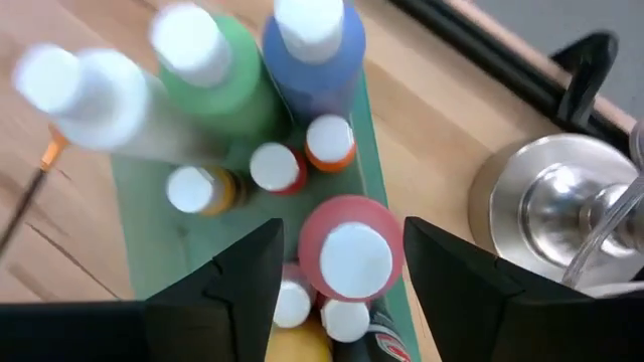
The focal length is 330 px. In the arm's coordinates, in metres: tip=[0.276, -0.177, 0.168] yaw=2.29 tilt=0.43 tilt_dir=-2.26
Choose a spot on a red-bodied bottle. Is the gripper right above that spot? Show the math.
Red-bodied bottle: at (352, 252)
Spot straight below the gripper: (351, 230)
Offset right in the picture ≈ 0.001 m
Offset up in the picture ≈ -0.008 m
Picture right, in the arm's axes = (cos(yaw), sin(yaw)) = (cos(2.29), sin(2.29)) = (-0.659, 0.752)
Picture up, in the arm's axes = (-sin(yaw), cos(yaw)) = (-0.752, -0.659)
Move = offset right · picture right + offset up · picture up = 0.001 · (-0.659, 0.752) + (-0.008) · (-0.752, -0.659) = (0.005, 0.006) m
New position = tip + move = (0.276, -0.177) + (0.005, 0.006) = (0.281, -0.171) m
Distance to move = √(0.005² + 0.006²) = 0.008 m
Lined up (within 0.02 m)? 0.008 < 0.02, so yes
